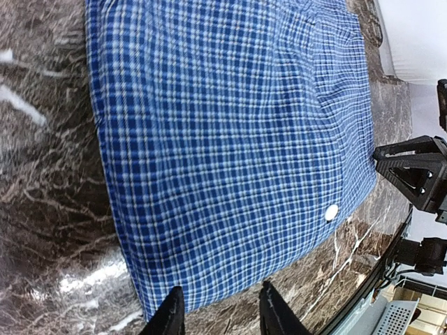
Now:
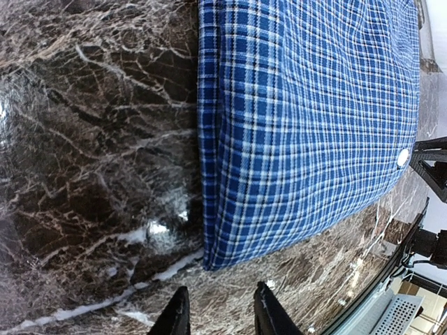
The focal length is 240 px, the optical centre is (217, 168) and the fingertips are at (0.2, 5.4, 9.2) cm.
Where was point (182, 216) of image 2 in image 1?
[121, 289]
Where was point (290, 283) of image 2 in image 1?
[237, 323]
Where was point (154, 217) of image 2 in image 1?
[101, 292]
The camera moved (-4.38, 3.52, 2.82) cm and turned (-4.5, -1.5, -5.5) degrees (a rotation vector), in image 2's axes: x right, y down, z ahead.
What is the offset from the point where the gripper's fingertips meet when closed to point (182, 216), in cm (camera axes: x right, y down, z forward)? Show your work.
In image 1: (121, 289)
Lens distortion: too large to triangulate
Depth by eye ≈ 9.8 cm
Right of the camera = (x - centre x) × depth / focal length = (182 - 217) × 9.8 / 240 = -1.4 cm
Down from the camera = (y - centre y) × depth / focal length = (216 - 168) × 9.8 / 240 = 2.0 cm
Offset = (right, down, depth) - fingertips = (-1.4, 2.0, 9.8) - (0.2, 5.4, 9.2) = (-1.6, -3.4, 0.6) cm
Would the fingertips close on that exact spot? no
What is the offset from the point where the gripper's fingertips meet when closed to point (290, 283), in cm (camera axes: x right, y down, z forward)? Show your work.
In image 1: (237, 323)
Lens distortion: too large to triangulate
Depth by eye ≈ 15.6 cm
Right of the camera ≈ 5.3 cm
Down from the camera ≈ 8.4 cm
Offset = (right, down, depth) - fingertips = (5.3, 8.4, 15.6) - (0.2, 5.4, 9.2) = (5.1, 3.0, 6.4) cm
Would the fingertips close on that exact spot? no
